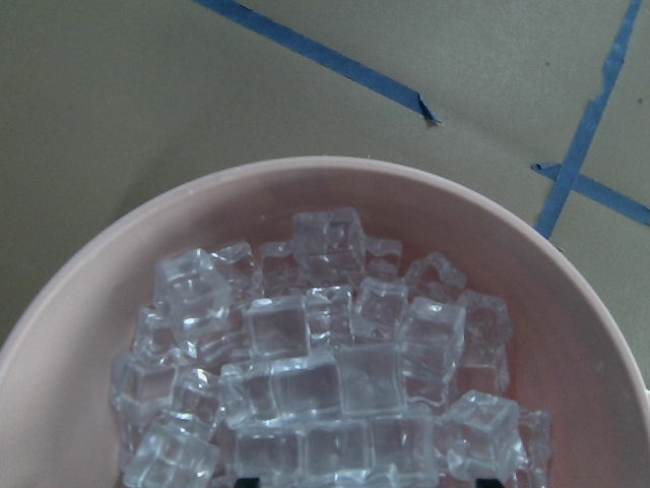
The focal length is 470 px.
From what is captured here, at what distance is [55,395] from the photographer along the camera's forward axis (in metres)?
0.15

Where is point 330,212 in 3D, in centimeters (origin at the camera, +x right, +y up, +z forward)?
(0.2, 1.1, 17.0)

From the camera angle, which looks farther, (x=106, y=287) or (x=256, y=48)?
(x=256, y=48)

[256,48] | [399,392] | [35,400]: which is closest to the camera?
[35,400]

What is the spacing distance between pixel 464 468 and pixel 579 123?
0.19 m

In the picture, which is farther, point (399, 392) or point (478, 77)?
point (478, 77)

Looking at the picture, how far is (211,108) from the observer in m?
0.24

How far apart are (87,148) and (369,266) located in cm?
15.5

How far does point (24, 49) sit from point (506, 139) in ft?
0.82

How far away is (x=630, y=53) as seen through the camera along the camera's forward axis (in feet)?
0.85

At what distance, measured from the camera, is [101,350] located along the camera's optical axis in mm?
168

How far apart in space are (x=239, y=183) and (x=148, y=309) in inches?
2.67

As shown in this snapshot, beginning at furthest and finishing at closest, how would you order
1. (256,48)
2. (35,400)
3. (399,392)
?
(256,48) > (399,392) > (35,400)

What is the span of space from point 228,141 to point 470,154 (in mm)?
126

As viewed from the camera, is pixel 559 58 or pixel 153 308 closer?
pixel 153 308

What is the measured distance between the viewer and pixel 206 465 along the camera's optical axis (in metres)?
0.17

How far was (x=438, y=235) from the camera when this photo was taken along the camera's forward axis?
0.545ft

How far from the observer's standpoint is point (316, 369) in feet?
0.56

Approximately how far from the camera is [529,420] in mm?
175

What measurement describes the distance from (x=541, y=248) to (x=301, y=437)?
0.10m

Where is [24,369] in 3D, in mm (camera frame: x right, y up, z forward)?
(-84, -35, 131)

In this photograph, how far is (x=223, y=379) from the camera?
0.17 meters

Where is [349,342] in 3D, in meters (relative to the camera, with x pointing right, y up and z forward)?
(0.009, -0.037, 0.175)
